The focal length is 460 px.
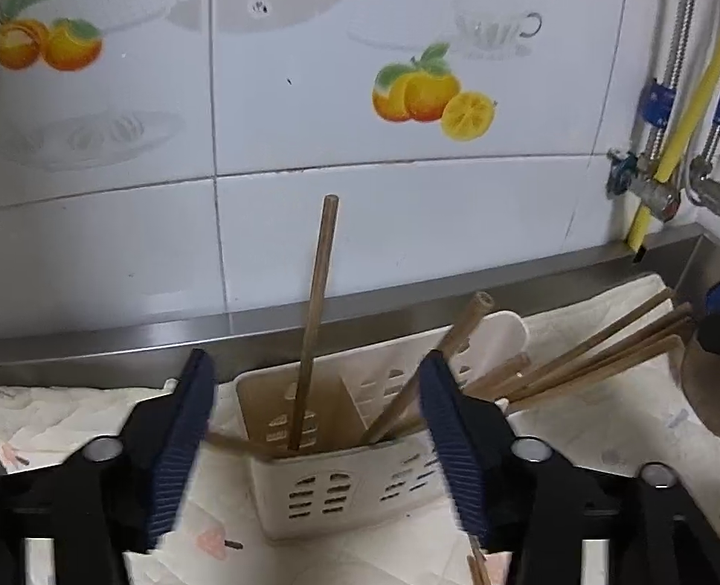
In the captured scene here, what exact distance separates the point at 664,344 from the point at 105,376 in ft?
1.175

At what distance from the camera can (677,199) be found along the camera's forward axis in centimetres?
35.2

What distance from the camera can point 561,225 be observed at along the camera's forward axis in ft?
1.380

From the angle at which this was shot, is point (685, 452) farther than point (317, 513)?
Yes

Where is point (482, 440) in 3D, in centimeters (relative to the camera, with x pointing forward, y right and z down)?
(9.0, 2.6, 3.1)

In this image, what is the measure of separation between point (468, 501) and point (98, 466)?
0.237 feet

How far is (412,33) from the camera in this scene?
0.825ft

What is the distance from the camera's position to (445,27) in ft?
0.839

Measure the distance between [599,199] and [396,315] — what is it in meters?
0.250

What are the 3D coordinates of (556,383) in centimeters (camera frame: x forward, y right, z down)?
(27.8, 12.9, 6.2)

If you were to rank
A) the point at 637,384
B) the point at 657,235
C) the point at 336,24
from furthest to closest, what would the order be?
the point at 657,235 > the point at 637,384 > the point at 336,24

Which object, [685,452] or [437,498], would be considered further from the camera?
[685,452]

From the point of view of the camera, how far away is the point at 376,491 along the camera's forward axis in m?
0.277

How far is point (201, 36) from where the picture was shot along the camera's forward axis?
208 millimetres

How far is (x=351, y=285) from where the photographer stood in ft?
1.192

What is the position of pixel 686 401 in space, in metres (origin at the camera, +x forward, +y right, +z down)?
(0.433, 0.389, 0.139)

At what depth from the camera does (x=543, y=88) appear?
312mm

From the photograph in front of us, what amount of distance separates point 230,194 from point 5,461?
291 millimetres

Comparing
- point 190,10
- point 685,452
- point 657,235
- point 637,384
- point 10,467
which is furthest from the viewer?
point 657,235

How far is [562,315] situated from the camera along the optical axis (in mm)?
455

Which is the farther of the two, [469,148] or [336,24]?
[469,148]

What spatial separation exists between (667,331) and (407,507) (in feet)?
0.725

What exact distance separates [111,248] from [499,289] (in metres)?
0.317
